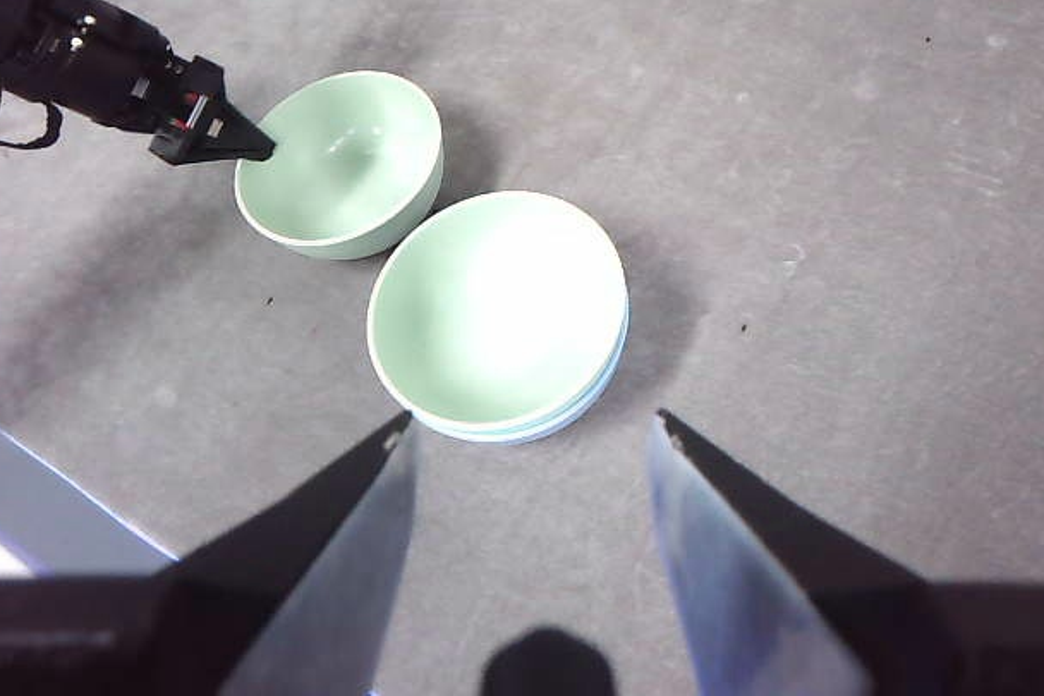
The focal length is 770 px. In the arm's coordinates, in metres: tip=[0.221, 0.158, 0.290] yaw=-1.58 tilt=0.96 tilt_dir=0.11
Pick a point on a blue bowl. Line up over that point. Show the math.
Blue bowl: pixel (610, 368)
Going straight down, the gripper lands at: (626, 661)
Error right in the image ~ 0.004 m
Error up in the image ~ 0.122 m
Image right, in the arm's axes = (cos(yaw), sin(yaw)) = (cos(-1.58), sin(-1.58)) = (-0.009, -1.000)
Image up, in the arm's axes = (-sin(yaw), cos(yaw)) = (1.000, -0.009)
Move = error right * image right + error up * image up = 0.004 * (-0.009, -1.000) + 0.122 * (1.000, -0.009) = (0.122, -0.005) m
Goal = tip + move = (0.221, 0.158) + (0.122, -0.005) = (0.343, 0.153) m
Length of the move = sqrt(0.122**2 + (-0.005)**2) = 0.122 m
Lined up already (within 0.02 m)? 0.122 >= 0.02, so no
